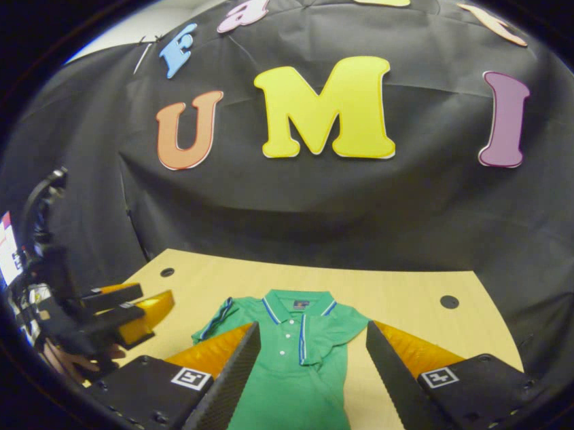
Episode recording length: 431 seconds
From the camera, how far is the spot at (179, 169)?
0.685 m

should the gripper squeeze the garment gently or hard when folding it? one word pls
Gently

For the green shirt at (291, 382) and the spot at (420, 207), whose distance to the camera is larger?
The spot at (420, 207)

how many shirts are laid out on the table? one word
One

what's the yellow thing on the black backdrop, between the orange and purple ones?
It's a big letter M.

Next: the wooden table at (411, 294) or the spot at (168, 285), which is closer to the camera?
The wooden table at (411, 294)

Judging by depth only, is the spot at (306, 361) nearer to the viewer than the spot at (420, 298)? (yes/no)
Yes

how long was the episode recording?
431 seconds

